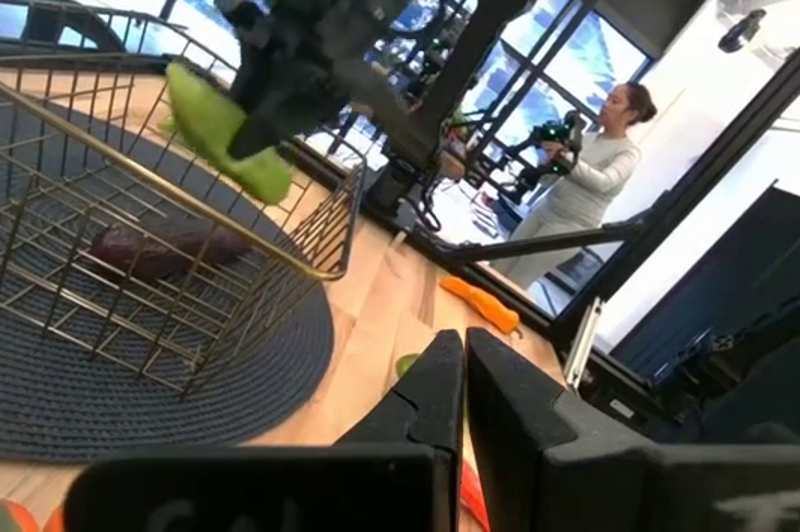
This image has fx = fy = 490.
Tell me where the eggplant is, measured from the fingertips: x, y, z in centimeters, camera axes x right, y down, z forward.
(-21.1, -3.6, 21.7)
